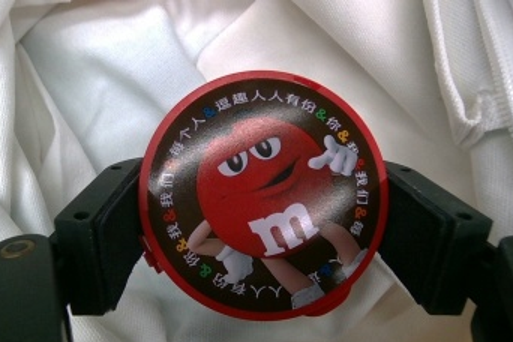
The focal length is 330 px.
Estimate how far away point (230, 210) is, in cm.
7.9
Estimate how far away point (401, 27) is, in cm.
12.8
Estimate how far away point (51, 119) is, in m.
0.156
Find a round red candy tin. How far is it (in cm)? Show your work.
Pixel: (263, 188)
Edges: (140, 195), (386, 195)
Size in pixels = 386 - 140 = 246 px
Real size ≈ 6.1 cm
Depth = focal length × real size / size in pixels = 330 × 6.1 / 246 = 8.2 cm
